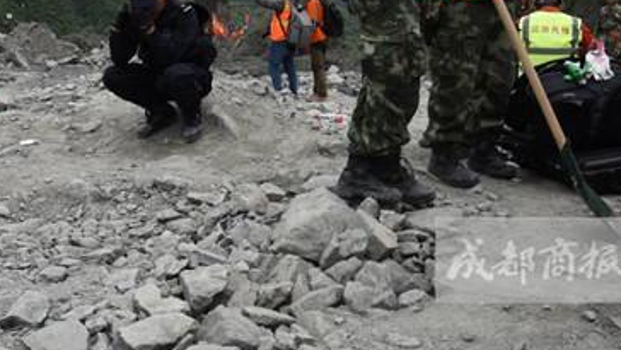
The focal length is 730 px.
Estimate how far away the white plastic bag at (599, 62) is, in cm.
439.8
